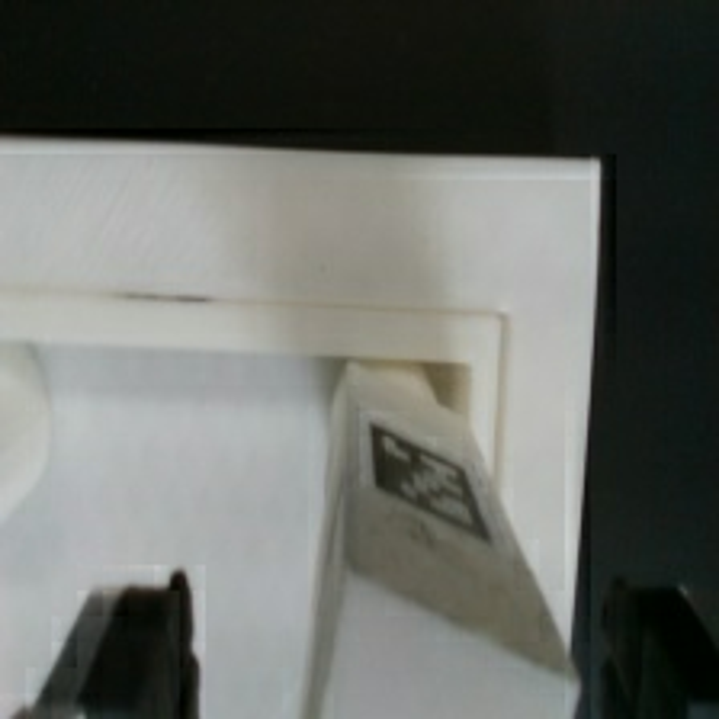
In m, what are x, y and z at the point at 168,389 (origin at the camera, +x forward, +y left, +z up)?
(0.152, 0.059, -0.006)

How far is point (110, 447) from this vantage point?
0.506 ft

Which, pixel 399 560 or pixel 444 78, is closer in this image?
pixel 399 560

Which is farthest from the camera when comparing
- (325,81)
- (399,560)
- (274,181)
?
(325,81)

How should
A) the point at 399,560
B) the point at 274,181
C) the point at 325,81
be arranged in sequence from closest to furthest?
the point at 399,560 < the point at 274,181 < the point at 325,81

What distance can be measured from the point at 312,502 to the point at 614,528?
96 mm

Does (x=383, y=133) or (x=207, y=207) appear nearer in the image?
(x=207, y=207)

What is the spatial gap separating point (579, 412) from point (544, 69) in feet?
0.186

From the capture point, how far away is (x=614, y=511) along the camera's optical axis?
6.34 inches

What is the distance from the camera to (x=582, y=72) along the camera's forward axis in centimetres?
14.5

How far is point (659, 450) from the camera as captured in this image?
159 millimetres

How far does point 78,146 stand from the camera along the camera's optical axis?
117 millimetres

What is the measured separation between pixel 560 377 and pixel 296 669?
9.6 centimetres

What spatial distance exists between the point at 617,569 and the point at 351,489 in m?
0.120

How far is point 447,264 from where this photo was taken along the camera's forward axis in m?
0.123

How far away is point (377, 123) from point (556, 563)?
83 mm

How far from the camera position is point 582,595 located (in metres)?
0.164

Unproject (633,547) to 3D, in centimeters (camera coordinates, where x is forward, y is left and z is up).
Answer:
(16.3, -8.6, -3.5)

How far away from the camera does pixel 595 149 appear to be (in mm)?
148

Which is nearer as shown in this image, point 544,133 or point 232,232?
point 232,232

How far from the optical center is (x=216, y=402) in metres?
0.153

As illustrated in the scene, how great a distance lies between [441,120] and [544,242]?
39 millimetres

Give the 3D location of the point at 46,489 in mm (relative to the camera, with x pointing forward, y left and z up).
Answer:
(155, 97, -23)
